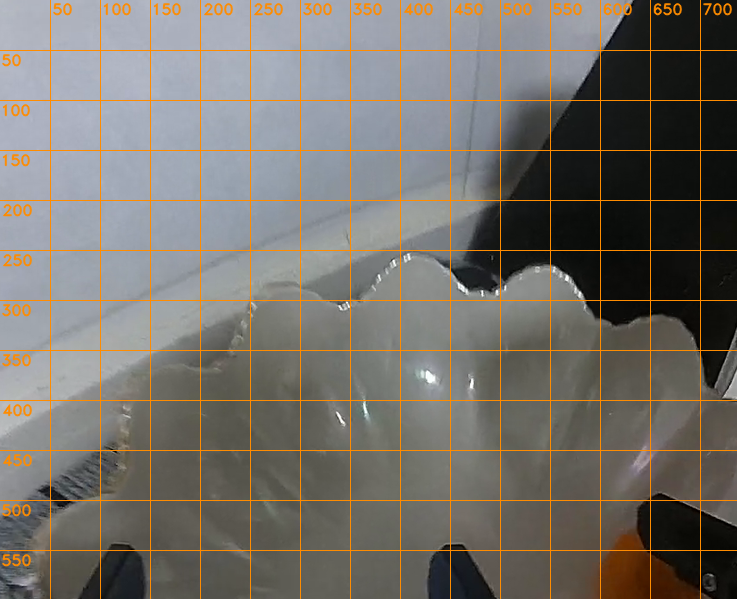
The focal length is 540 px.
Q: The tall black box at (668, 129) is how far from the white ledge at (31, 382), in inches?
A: Best guess: 11.3 in.
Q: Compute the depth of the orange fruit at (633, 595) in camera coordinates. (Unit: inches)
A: It's roughly 6.1 in from the lens.
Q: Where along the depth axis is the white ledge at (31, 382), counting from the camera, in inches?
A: Maybe 7.5 in.
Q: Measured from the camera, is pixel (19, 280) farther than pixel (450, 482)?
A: no
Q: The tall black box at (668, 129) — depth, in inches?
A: 7.7 in, roughly.
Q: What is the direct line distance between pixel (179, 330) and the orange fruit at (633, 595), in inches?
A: 8.5 in or so.
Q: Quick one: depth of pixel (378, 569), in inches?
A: 7.2 in, roughly.
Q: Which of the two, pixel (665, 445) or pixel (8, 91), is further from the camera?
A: Pixel (665, 445), I'd say.
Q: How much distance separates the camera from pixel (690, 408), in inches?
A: About 8.0 in.
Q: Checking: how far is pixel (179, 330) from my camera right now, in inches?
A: The depth is 8.9 in.
